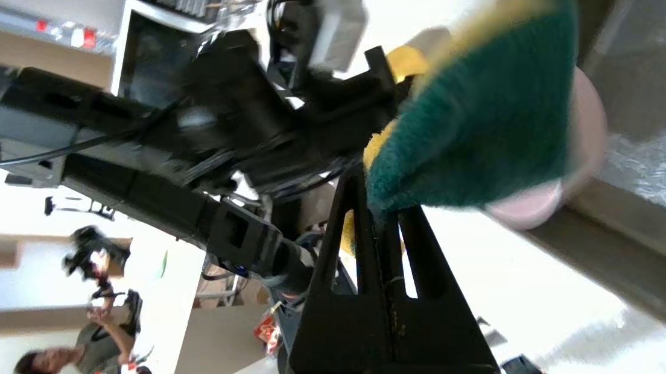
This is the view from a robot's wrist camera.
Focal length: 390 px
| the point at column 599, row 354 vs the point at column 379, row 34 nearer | point at column 599, row 354 |
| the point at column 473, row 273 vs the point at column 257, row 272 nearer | point at column 473, row 273 |
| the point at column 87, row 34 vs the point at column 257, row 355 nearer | point at column 87, row 34 |
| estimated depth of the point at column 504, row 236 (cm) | 39.6 |
